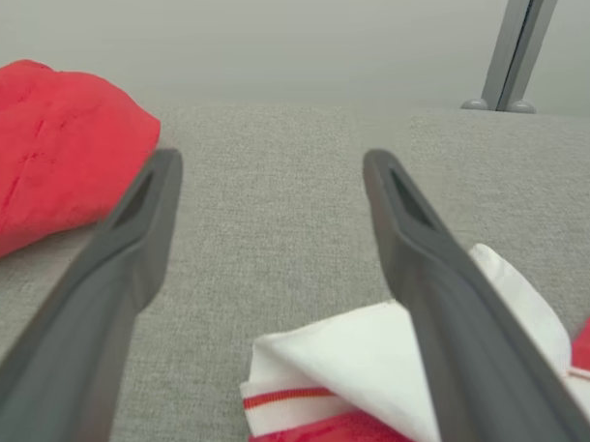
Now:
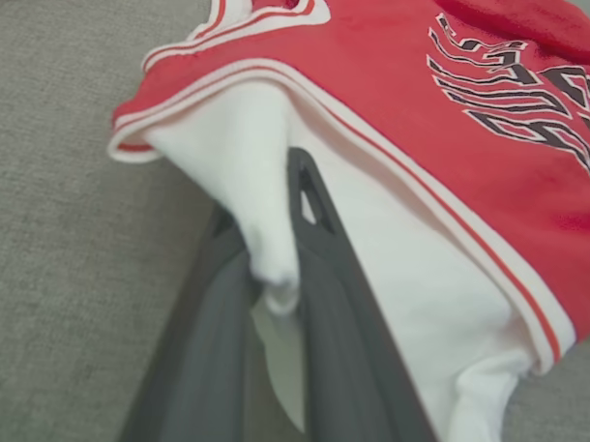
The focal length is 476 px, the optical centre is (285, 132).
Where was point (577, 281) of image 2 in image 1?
out of view
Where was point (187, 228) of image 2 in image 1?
out of view
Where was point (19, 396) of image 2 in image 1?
out of view
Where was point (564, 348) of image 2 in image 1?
out of view
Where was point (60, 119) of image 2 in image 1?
hidden
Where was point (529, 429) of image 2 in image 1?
out of view
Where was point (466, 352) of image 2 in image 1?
out of view
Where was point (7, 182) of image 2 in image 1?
out of view
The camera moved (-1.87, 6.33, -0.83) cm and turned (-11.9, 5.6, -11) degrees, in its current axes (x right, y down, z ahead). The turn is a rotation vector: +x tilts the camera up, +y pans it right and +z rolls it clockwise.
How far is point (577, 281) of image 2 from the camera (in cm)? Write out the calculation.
Match in image 1: out of view, so can't triangulate
Estimated depth ≈ 17.0 cm
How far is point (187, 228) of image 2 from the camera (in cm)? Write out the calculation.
Match in image 1: out of view, so can't triangulate
Estimated depth ≈ 16.9 cm
